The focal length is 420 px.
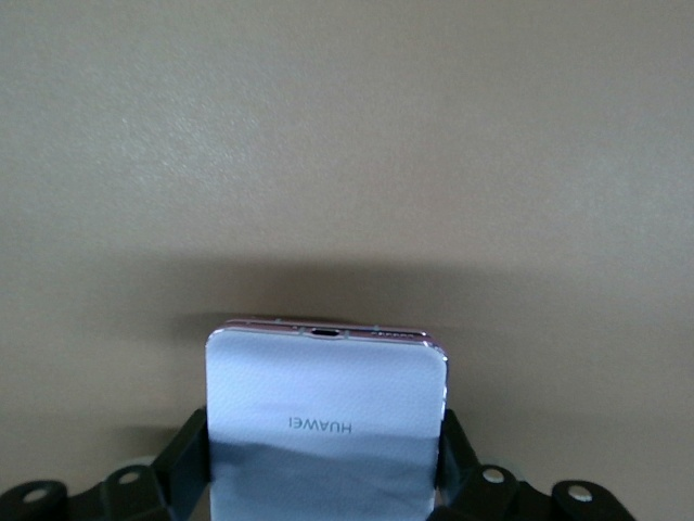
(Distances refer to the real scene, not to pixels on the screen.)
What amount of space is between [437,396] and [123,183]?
0.402 ft

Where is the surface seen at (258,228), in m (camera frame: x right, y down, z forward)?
(-0.032, -0.013, 0.146)

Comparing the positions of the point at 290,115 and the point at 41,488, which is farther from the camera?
the point at 290,115

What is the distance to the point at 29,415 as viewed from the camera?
0.465ft

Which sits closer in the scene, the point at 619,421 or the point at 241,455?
the point at 241,455

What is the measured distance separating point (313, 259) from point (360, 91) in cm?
6.0

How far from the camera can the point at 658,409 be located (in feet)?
0.581

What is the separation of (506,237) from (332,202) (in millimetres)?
67

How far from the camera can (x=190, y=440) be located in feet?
0.427

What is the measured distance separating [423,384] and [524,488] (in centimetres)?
3.8

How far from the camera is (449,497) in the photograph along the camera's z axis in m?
0.120

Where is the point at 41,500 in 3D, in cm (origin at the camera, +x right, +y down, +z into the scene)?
(-7.2, 5.5, 9.8)

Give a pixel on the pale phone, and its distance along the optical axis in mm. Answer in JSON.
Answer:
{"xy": [326, 417], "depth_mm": 132}

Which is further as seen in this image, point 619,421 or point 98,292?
point 619,421

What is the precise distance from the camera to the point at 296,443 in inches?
5.25

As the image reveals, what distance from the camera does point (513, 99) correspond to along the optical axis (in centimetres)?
15.2

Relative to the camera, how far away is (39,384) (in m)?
0.141

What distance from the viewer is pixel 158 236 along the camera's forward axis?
0.462ft
